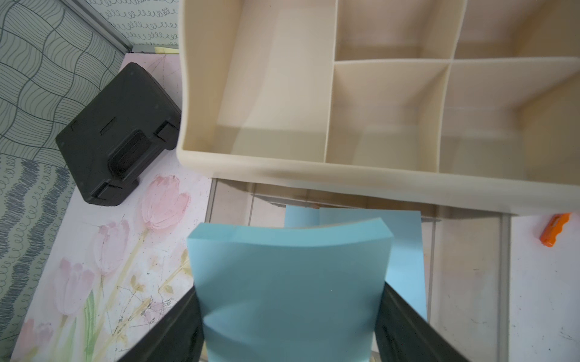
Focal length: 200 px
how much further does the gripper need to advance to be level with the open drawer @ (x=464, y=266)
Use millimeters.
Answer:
That'd be 148 mm.
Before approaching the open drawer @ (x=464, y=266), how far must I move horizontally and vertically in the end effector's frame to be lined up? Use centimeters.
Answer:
Move 25.4 cm right and 15.0 cm down.
